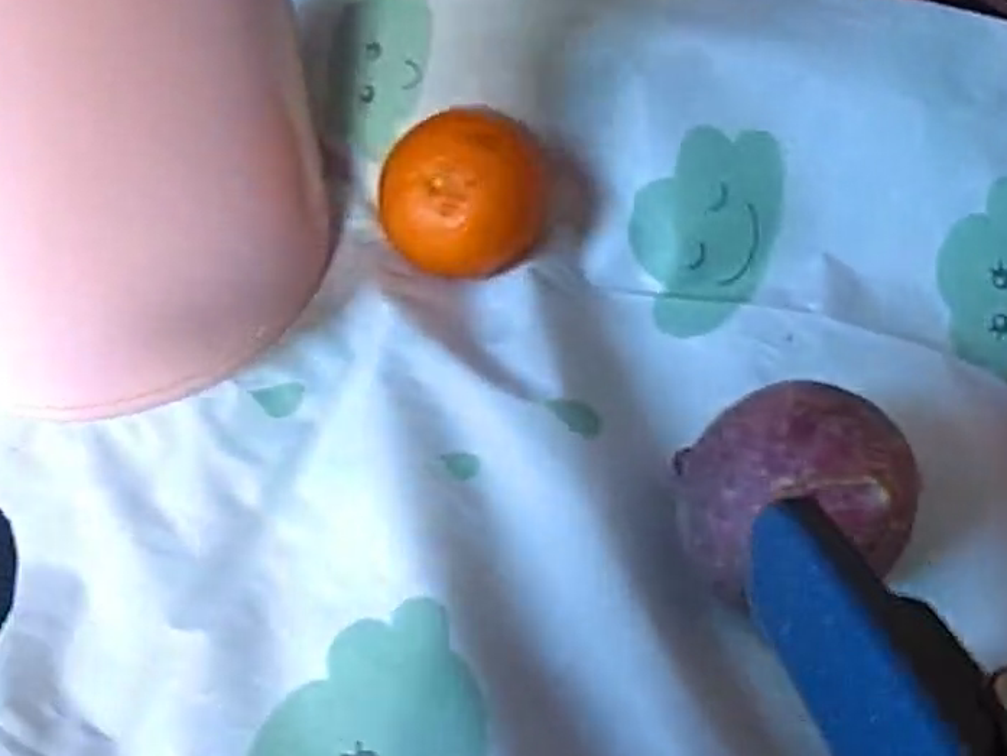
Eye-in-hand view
Considering only the oval orange fruit seen at (463, 181) and the purple fruit seen at (817, 441), is the purple fruit seen at (817, 441) in the foreground or the background? Answer in JSON.
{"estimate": "the foreground"}

Which of the purple fruit seen at (817, 441) or the oval orange fruit seen at (463, 181) would a right-to-left scan of the image pass over first? Answer in JSON.
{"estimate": "the purple fruit"}

A scan reads the image's pixels row by row starting from the bottom. Which does it reach first, the purple fruit seen at (817, 441) or the oval orange fruit seen at (463, 181)? Answer in JSON.
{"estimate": "the purple fruit"}

If someone denied that the oval orange fruit seen at (463, 181) is nearer the camera than the purple fruit seen at (817, 441), would they be wrong or right? Answer in JSON.
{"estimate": "right"}

